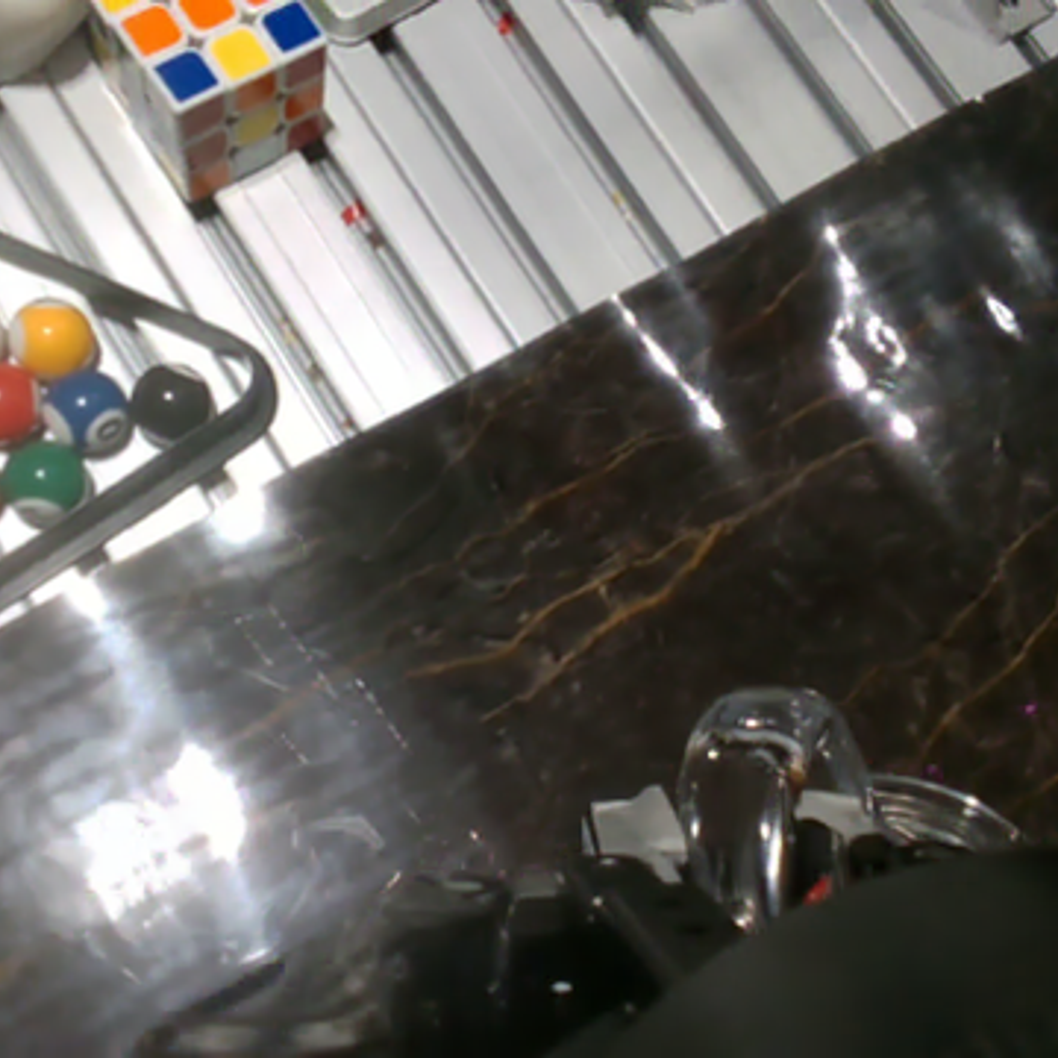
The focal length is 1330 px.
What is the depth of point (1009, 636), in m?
0.452
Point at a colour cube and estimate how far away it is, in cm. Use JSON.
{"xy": [216, 63], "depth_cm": 40.9}
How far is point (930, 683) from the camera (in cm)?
44.3
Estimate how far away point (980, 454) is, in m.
0.469
